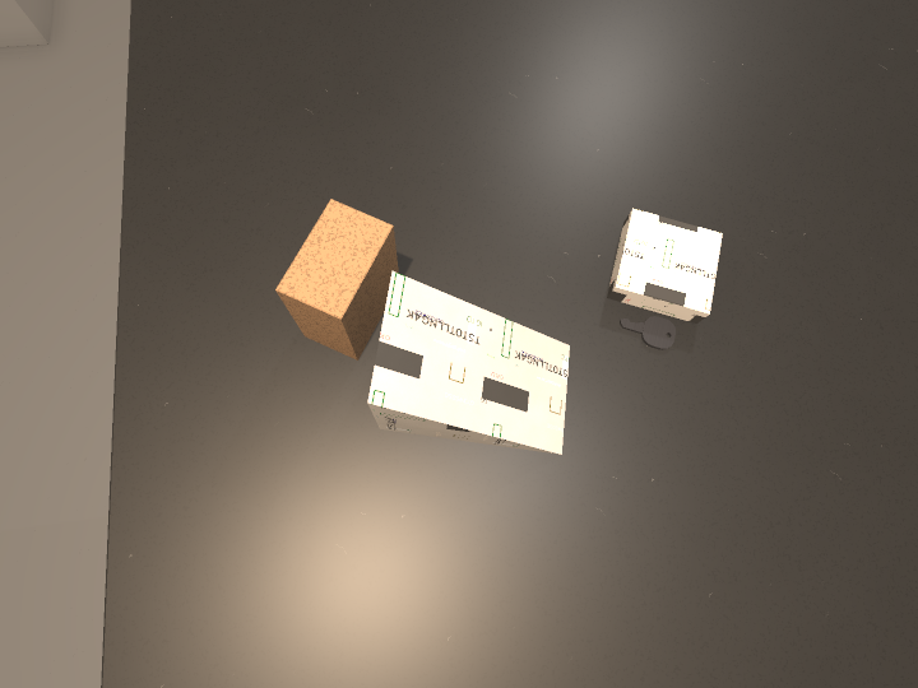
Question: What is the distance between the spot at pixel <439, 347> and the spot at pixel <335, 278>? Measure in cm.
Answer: 8 centimetres

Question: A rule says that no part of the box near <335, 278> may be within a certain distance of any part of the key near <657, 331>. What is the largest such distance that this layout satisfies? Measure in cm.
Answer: 18 centimetres

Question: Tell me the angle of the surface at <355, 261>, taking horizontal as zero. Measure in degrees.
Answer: 0 degrees

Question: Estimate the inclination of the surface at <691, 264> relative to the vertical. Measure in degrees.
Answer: 90 degrees

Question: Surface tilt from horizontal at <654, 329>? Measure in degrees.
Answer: 0 degrees

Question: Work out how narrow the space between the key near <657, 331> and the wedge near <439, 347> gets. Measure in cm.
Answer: 4 centimetres

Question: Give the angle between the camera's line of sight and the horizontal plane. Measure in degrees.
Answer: 72 degrees

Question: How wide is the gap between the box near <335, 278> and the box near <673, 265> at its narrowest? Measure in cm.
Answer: 17 centimetres

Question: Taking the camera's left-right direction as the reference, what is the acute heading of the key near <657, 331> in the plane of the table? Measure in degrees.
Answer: 17 degrees

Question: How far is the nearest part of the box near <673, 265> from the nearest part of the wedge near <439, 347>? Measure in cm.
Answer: 5 centimetres

